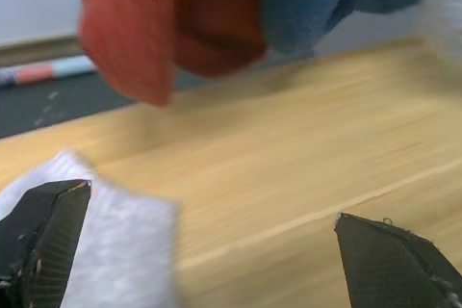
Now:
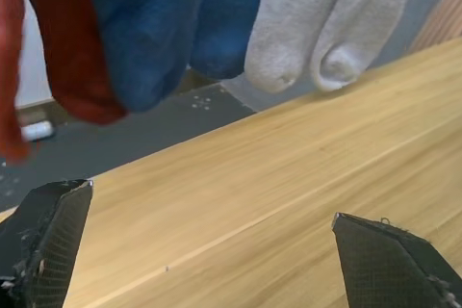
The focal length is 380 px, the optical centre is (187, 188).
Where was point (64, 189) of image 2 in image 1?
on the gripper
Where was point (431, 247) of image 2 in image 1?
on the gripper
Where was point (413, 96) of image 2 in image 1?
out of view
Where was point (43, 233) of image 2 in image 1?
on the gripper
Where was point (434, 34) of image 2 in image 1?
out of view
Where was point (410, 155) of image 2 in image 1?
out of view
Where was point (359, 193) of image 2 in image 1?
out of view
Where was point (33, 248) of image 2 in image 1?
on the gripper
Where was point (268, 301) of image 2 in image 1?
hidden
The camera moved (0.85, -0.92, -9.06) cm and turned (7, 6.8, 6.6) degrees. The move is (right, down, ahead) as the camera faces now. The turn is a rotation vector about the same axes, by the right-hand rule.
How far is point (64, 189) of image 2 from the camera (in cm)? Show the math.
In image 1: it moves with the camera, so can't triangulate
Estimated depth ≈ 8.7 cm
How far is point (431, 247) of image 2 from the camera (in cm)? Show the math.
In image 1: it moves with the camera, so can't triangulate
Estimated depth ≈ 7.7 cm
